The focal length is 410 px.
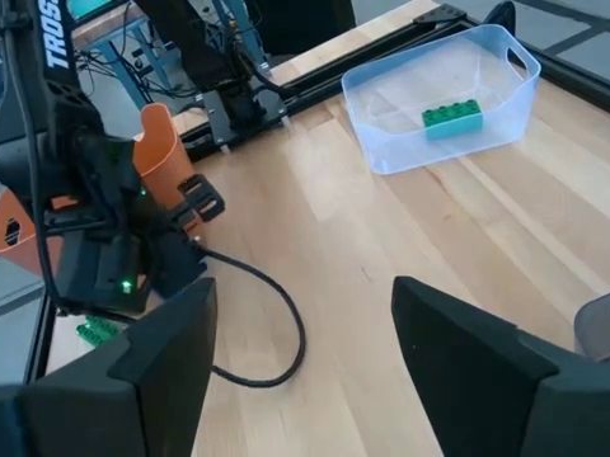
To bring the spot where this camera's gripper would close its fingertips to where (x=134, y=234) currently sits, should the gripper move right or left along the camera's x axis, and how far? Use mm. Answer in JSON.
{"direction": "left", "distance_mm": 140}

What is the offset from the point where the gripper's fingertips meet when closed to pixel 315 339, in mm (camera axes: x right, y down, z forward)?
(10, 88, 283)

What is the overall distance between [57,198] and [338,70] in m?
0.510

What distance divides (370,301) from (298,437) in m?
0.139

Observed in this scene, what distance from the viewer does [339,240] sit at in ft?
1.526

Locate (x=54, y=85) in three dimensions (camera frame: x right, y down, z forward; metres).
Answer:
(-0.179, -0.102, 0.274)

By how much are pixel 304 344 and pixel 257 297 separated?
0.082m

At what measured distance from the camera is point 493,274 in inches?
15.30

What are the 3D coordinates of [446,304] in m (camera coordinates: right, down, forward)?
(0.030, 0.016, 0.091)

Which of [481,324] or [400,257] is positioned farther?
[400,257]

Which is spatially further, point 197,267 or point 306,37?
point 306,37

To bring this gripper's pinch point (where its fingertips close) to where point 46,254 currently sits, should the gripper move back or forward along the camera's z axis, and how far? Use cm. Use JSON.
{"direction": "forward", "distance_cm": 16.8}

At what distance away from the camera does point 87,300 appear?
0.944ft

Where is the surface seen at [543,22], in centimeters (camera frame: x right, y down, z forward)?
(115.1, -100.4, 209.3)

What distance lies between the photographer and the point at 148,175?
0.457m

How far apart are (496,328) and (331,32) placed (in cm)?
256.1

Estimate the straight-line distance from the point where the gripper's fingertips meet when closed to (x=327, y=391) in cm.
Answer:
27.7

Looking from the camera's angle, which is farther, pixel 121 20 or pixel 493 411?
pixel 121 20

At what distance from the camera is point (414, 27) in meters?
0.678

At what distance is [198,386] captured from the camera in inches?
3.44

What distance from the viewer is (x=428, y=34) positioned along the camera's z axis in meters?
0.666

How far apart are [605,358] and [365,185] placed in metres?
0.282

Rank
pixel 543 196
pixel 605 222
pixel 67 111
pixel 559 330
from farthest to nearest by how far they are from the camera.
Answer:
1. pixel 543 196
2. pixel 605 222
3. pixel 559 330
4. pixel 67 111

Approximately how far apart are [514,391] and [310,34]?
2.610 metres

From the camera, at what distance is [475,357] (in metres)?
0.073

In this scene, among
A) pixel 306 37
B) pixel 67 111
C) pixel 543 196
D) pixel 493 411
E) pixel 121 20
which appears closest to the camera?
pixel 493 411

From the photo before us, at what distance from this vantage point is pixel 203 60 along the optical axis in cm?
54.2
